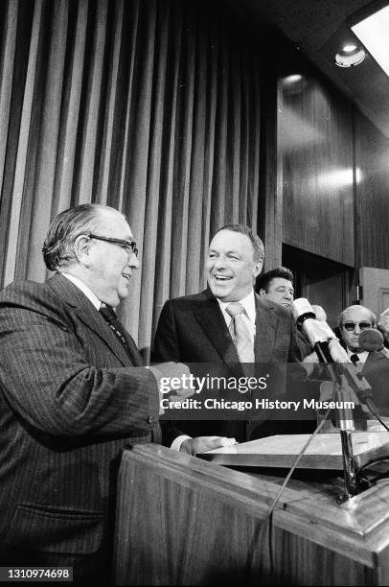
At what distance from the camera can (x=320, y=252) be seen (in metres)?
3.33

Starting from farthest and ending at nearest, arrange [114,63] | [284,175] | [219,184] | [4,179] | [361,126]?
[361,126] > [284,175] > [219,184] > [114,63] > [4,179]

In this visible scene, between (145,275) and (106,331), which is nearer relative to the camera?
(106,331)

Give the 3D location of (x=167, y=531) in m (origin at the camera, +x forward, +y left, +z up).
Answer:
(0.54, 0.04, -0.31)

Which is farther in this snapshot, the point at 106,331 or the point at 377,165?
the point at 377,165

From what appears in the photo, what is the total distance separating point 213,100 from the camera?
2582mm

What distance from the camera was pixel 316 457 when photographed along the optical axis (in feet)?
2.09

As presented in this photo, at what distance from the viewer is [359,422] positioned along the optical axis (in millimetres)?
965

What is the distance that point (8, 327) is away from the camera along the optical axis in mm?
787

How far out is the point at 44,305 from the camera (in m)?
0.84

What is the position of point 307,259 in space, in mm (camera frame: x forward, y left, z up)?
(3391, -934, 282)

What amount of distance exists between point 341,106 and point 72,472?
399 centimetres

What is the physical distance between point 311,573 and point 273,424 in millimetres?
1070

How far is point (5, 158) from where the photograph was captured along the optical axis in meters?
1.61

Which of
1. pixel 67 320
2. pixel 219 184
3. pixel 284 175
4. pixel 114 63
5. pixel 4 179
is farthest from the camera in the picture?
pixel 284 175

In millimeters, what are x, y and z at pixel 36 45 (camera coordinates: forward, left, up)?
(1709, 659, 1035)

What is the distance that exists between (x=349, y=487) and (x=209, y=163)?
2.20 m

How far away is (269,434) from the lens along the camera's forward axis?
4.60 feet

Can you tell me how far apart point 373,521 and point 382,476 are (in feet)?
0.70

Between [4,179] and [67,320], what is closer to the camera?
[67,320]

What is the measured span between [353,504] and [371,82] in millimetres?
4000

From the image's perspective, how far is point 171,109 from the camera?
2322 millimetres

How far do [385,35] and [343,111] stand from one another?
1241 millimetres
